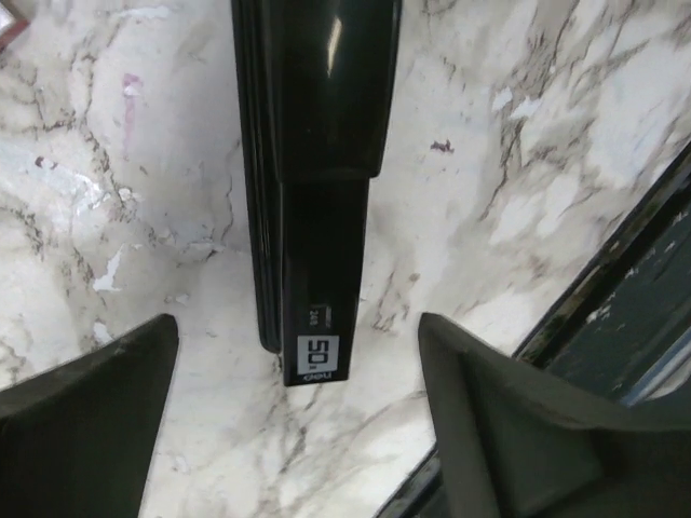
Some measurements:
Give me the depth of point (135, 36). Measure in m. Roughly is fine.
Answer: 0.13 m, roughly.
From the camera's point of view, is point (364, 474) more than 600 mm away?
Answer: No
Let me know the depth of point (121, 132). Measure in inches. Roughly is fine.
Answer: 6 in, roughly.
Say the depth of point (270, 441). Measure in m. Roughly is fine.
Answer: The depth is 0.21 m.
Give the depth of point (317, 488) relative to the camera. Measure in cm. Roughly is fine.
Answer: Roughly 24 cm from the viewpoint.
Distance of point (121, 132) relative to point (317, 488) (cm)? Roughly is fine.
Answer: Estimated: 19 cm.
